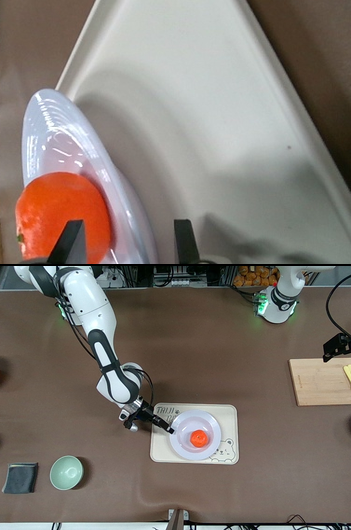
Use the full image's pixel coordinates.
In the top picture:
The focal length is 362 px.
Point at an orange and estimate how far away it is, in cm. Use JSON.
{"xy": [57, 211], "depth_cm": 21.0}
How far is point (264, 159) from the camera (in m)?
0.133
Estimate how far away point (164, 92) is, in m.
0.182
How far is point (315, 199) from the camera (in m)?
0.116
